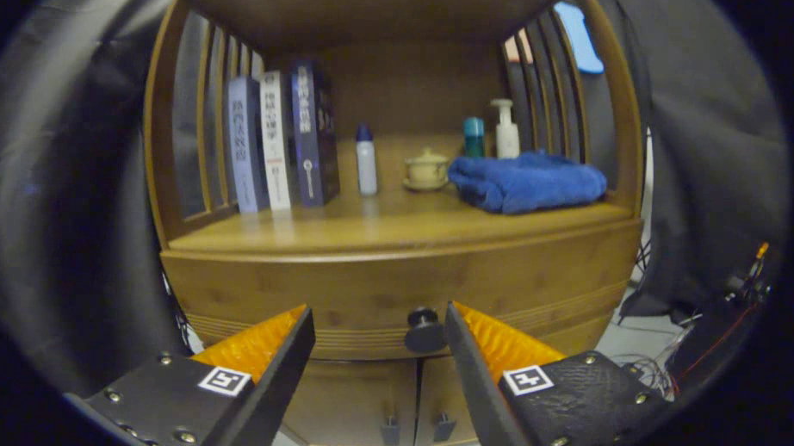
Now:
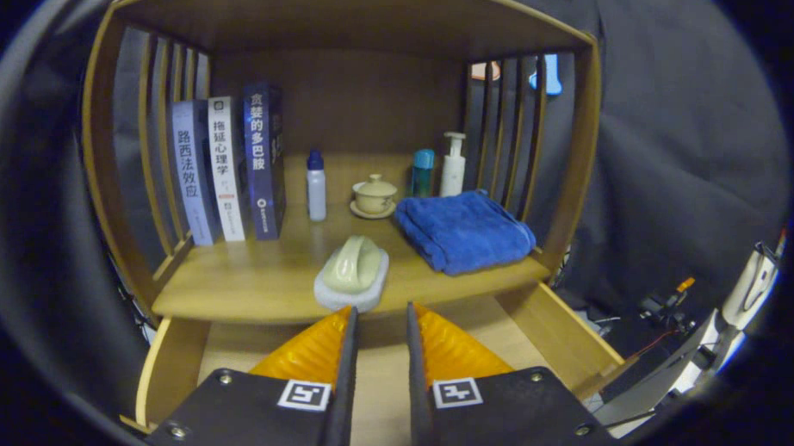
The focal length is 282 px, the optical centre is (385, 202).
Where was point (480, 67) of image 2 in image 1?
[512, 46]
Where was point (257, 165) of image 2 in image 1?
[304, 128]
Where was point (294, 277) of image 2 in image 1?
[331, 223]
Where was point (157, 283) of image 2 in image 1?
[187, 225]
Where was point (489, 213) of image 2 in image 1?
[549, 162]
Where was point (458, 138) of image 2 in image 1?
[506, 105]
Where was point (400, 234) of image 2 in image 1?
[453, 197]
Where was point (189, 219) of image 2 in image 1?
[237, 186]
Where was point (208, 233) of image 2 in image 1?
[254, 198]
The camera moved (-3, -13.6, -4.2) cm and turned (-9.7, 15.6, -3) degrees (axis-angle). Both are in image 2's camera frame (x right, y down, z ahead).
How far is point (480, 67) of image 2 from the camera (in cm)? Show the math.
In image 1: (512, 46)
Lens distortion: too large to triangulate
Estimated depth ≈ 51.0 cm
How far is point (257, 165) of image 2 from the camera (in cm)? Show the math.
In image 1: (304, 128)
Lens distortion: too large to triangulate
Estimated depth ≈ 36.4 cm
